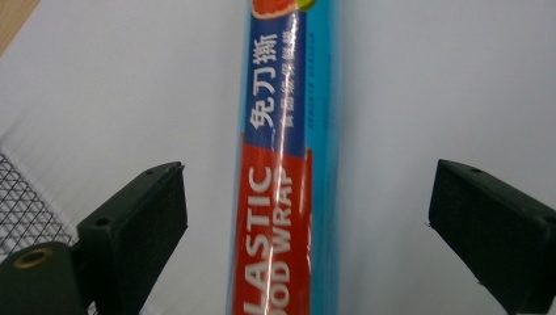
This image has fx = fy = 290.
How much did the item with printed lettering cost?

Can't tell from the photo

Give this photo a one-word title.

Packaging

What is the Euclidean distance between the roll located at (289,163) and the point at (358,120) in m? Round it. Tell me briefly.

Around 0.08 m.

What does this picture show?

A long blue and red package of plastic food wrap lies on a pale surface between two black gripper jaws, with some mesh at the left edge.

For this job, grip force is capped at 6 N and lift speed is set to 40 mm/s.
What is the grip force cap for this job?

6 N

